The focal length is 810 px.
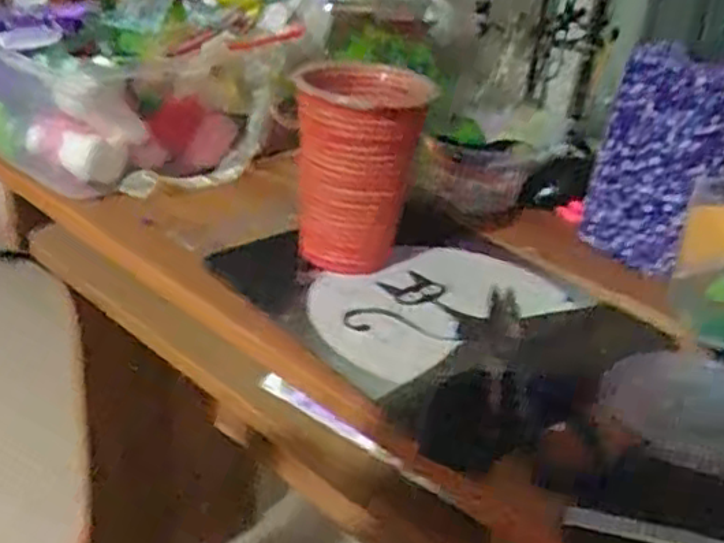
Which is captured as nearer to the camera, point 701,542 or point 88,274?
point 701,542

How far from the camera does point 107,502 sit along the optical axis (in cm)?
117.9

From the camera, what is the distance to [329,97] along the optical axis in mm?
491

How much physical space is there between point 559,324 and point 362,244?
0.450 feet

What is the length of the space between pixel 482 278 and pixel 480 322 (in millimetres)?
47

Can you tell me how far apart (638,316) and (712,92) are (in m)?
0.153

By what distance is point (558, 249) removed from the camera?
2.025ft

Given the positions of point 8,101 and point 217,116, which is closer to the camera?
point 8,101

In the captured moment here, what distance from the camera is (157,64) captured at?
24.36 inches

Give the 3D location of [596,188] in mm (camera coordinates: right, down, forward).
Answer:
(178, -63, 623)

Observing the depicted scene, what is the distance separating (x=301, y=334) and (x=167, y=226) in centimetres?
16.6

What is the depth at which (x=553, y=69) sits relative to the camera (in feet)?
2.506

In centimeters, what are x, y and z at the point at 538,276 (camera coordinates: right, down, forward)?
(12.4, 0.4, 57.6)

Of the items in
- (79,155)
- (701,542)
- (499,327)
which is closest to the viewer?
(701,542)

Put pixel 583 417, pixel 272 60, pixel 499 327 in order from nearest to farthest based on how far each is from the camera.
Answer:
pixel 583 417
pixel 499 327
pixel 272 60

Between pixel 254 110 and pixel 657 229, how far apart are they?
12.52 inches

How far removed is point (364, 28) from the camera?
2.343ft

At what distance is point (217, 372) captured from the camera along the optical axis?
0.598 metres

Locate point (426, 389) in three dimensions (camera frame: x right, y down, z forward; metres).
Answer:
(0.035, 0.064, 0.446)

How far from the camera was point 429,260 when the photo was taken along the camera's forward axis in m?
0.575

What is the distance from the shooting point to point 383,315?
1.659ft

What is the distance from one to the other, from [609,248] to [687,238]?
62 mm
